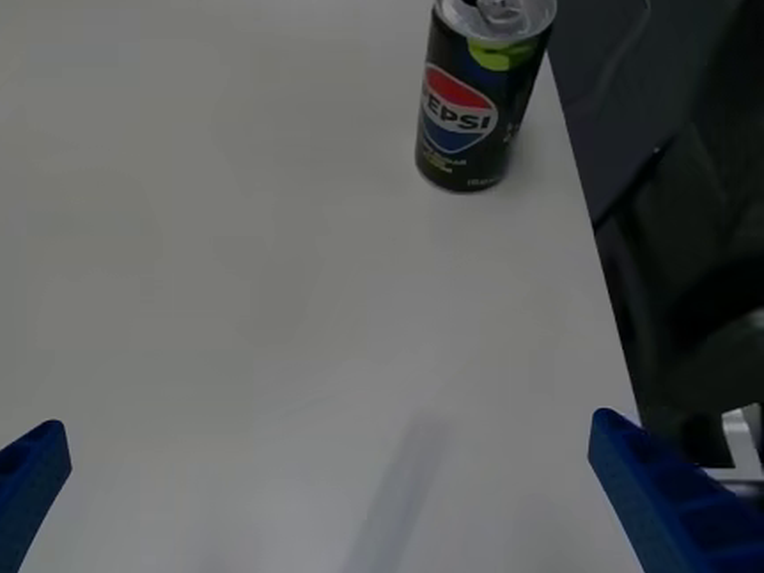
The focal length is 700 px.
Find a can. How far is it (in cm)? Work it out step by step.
Pixel: (479, 80)
Endpoints: (425, 65), (532, 91)
Size in pixels = √((532 − 425)² + (91 − 65)²) = 110 px
Physical size ≈ 4.9 cm
Distance from the camera = focal length × physical size / size in pixels = 700 × 4.9 / 110 = 31.2 cm
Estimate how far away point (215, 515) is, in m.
0.28
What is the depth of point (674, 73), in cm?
162.7
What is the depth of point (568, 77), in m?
1.63
